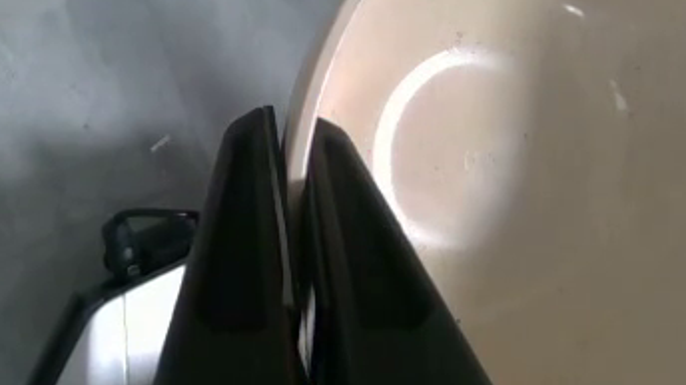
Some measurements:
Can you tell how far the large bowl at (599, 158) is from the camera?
Approximately 174mm
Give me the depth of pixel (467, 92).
Approximately 162mm
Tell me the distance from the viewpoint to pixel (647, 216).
Approximately 175mm
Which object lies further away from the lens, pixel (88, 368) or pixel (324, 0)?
Pixel (324, 0)
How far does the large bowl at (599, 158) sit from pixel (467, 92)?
Approximately 39mm
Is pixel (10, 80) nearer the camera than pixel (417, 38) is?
No
